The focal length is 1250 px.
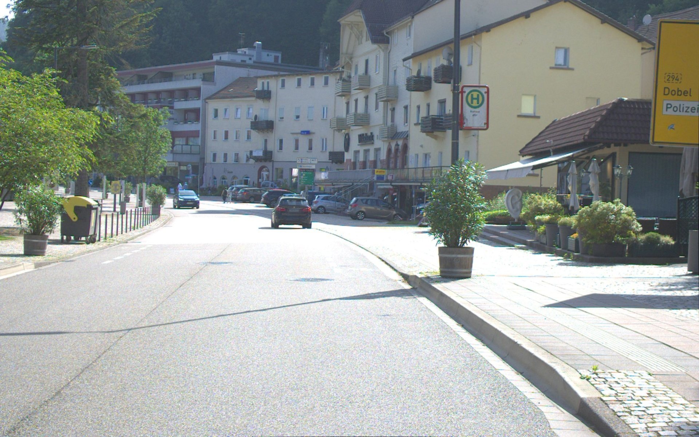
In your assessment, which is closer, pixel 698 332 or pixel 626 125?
pixel 698 332

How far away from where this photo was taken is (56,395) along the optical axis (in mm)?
9445

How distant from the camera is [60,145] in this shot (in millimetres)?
40354

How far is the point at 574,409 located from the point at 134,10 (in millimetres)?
69027

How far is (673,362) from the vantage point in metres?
10.5

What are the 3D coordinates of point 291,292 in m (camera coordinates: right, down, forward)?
(-0.86, 1.21, 19.21)

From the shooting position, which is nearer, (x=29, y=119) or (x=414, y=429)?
(x=414, y=429)

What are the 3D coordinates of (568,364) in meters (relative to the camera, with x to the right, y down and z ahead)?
(1.80, 1.21, 10.13)

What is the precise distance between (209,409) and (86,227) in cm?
3039

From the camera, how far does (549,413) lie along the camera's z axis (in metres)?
8.80

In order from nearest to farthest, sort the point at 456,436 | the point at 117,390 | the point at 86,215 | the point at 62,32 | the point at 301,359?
the point at 456,436, the point at 117,390, the point at 301,359, the point at 86,215, the point at 62,32

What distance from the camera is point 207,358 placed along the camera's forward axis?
11761 mm

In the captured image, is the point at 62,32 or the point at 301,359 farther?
the point at 62,32

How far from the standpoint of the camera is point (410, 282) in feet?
71.9

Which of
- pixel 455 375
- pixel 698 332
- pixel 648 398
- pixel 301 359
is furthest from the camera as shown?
pixel 698 332

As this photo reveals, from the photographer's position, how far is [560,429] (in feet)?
26.7

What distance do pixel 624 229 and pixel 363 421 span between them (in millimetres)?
20603

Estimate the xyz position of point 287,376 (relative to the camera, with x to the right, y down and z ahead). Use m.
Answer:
(-0.51, 1.37, 10.62)

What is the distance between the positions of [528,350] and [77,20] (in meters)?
62.3

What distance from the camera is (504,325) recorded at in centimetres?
1325

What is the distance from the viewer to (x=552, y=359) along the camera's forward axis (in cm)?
1038

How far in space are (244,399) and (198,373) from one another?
1.48 m

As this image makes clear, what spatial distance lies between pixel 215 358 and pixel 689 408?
15.7ft
